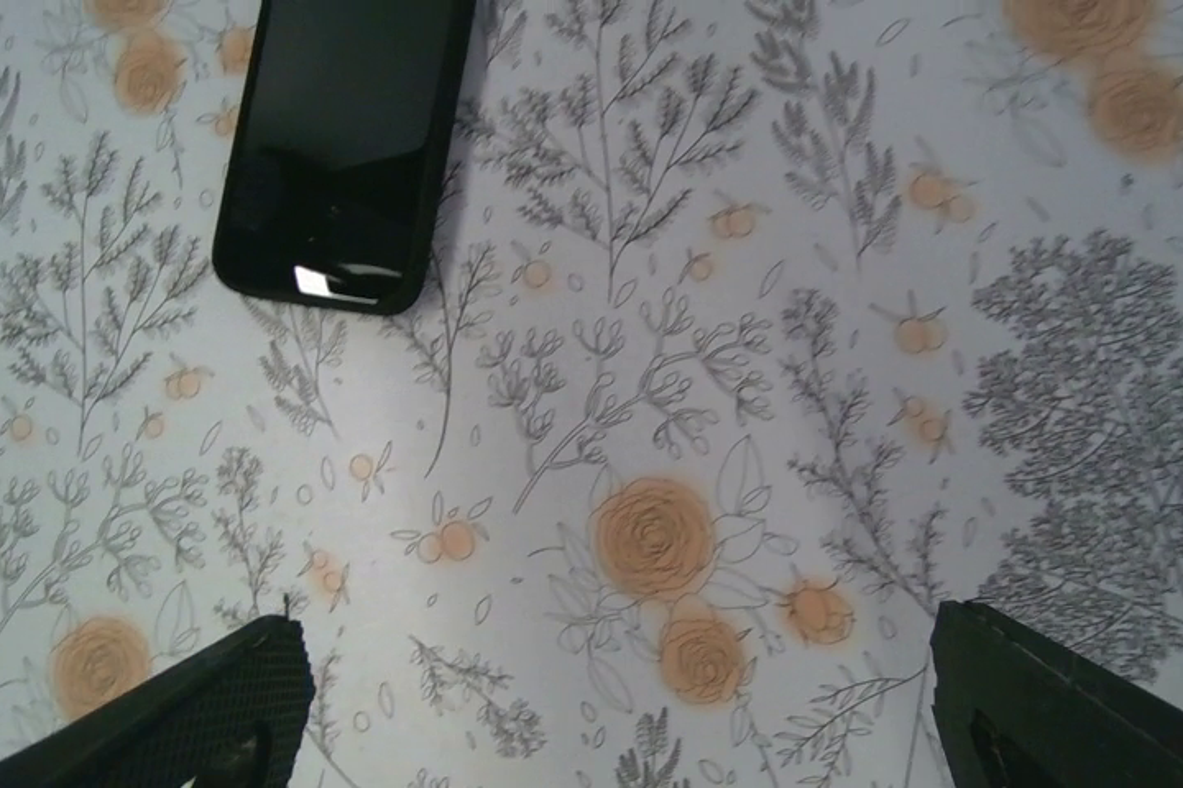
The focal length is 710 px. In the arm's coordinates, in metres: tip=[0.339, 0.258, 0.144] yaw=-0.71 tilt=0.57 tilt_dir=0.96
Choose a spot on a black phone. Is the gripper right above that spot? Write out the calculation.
Black phone: at (344, 130)
Going straight down, the gripper lands at: (658, 555)
Offset right in the picture ≈ -0.105 m
Offset up in the picture ≈ 0.144 m
Picture right, in the arm's axes = (cos(yaw), sin(yaw)) = (cos(-0.71), sin(-0.71)) = (0.758, -0.652)
Picture up, in the arm's axes = (-sin(yaw), cos(yaw)) = (0.652, 0.758)
Move = offset right × picture right + offset up × picture up = -0.105 × (0.758, -0.652) + 0.144 × (0.652, 0.758) = (0.014, 0.178) m
New position = tip + move = (0.339, 0.258) + (0.014, 0.178) = (0.353, 0.436) m
Distance to move = √(0.014² + 0.178²) = 0.179 m
Lined up (within 0.02 m)? 0.179 ≥ 0.02, so no
